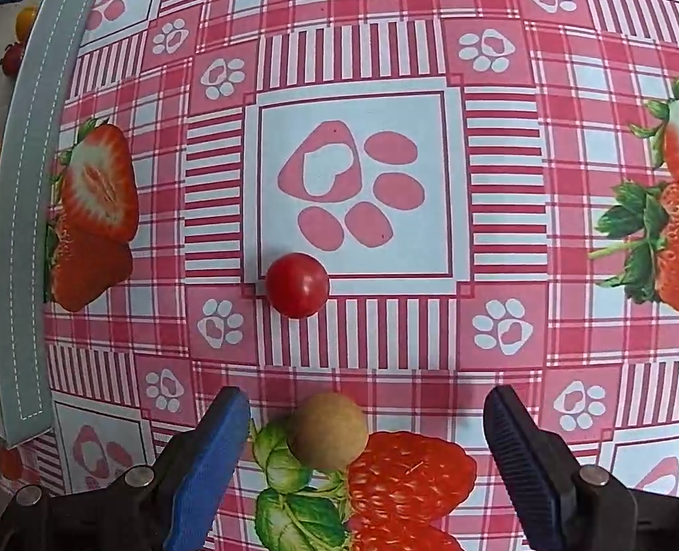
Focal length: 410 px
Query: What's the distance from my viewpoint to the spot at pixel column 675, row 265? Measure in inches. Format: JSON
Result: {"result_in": 4}
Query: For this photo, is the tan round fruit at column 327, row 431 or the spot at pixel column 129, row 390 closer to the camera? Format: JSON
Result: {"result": "tan round fruit at column 327, row 431"}
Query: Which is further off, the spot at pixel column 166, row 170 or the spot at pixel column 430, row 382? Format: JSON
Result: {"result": "spot at pixel column 166, row 170"}
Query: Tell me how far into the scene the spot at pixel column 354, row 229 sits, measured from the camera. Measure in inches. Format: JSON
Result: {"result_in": 5}
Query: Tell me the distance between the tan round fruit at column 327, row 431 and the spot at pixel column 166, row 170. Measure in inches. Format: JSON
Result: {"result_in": 5}
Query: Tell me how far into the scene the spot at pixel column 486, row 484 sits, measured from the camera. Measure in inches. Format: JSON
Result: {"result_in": 5}
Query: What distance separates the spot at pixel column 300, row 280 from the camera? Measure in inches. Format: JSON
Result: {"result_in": 5}
